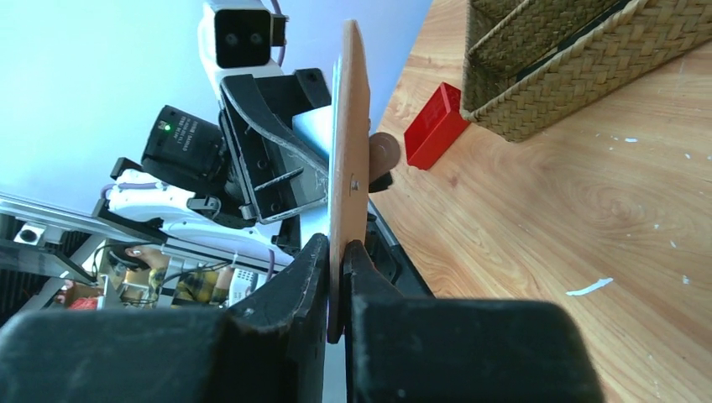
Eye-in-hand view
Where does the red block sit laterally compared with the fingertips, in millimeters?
Right: 110 mm.
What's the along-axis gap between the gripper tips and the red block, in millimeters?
Approximately 270 mm.
